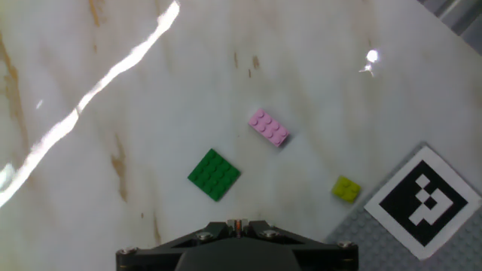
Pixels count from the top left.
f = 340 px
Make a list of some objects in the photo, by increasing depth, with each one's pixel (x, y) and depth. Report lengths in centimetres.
1. lime green lego brick: [344, 188]; 27.3 cm
2. black white fiducial marker: [425, 202]; 27.5 cm
3. gray lego baseplate: [379, 250]; 27.6 cm
4. pink lego brick: [260, 121]; 27.7 cm
5. lime green lego brick: [213, 175]; 28.1 cm

